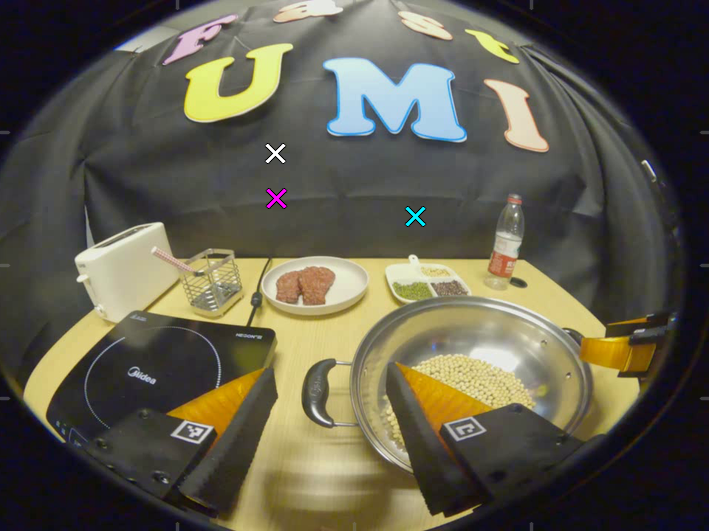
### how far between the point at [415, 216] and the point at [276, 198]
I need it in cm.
It comes to 37.0 cm.

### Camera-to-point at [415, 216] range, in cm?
Roughly 60.0 cm.

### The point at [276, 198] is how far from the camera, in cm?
The point at [276, 198] sits about 57.2 cm away.

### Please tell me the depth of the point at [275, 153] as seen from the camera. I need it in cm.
Looks like 52.0 cm.

